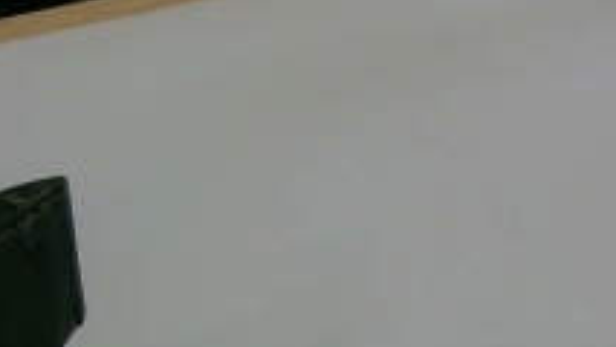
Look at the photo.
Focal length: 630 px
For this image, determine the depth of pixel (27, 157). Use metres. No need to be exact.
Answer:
0.29 m.
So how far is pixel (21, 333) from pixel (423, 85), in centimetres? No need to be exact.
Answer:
27 cm.
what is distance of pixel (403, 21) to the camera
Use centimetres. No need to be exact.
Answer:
39 cm.
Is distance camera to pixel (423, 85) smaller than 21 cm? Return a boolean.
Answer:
False
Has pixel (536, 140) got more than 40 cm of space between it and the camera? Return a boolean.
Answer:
False
